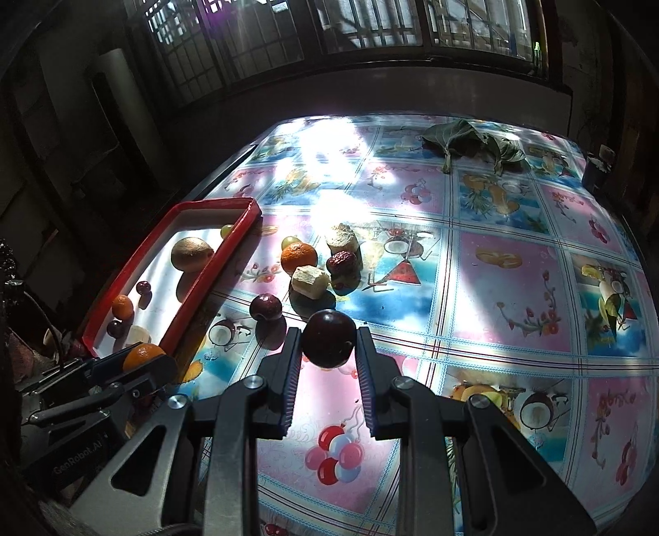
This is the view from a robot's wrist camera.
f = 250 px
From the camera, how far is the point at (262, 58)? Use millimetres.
approx. 1160mm
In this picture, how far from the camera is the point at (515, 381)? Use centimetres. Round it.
approx. 14cm
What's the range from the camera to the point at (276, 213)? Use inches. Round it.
approx. 14in
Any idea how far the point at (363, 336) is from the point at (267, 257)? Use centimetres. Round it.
approx. 20cm
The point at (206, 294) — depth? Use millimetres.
approx. 275mm
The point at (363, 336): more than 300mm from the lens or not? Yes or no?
no
